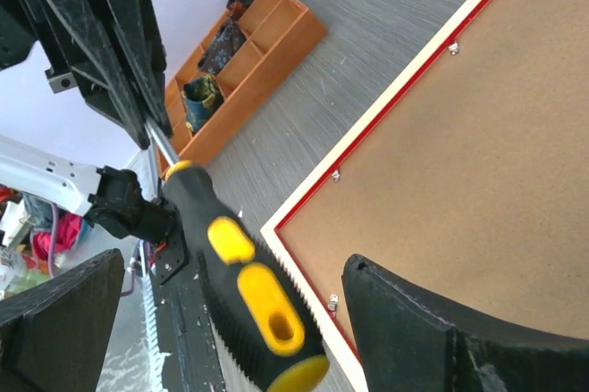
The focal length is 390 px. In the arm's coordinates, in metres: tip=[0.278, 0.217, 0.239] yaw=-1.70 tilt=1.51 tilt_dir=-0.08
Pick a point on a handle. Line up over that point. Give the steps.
Handle: at (249, 289)
Going straight down, the gripper lands at: (231, 259)
Gap right in the picture ≈ 0.024 m
Gap up in the picture ≈ -0.026 m
Picture right, in the arm's axes = (cos(yaw), sin(yaw)) = (cos(-1.70), sin(-1.70)) = (-0.129, -0.992)
Picture up, in the arm's axes = (-sin(yaw), cos(yaw)) = (0.992, -0.129)
Move = gap right · picture right + gap up · picture up = 0.024 · (-0.129, -0.992) + (-0.026) · (0.992, -0.129) = (-0.029, -0.020) m
New position = tip + move = (0.278, 0.217) + (-0.029, -0.020) = (0.249, 0.197) m
Length of the move = √((-0.029)² + (-0.020)²) = 0.035 m
Lined up to begin with (within 0.02 m)? 0.035 ≥ 0.02, so no
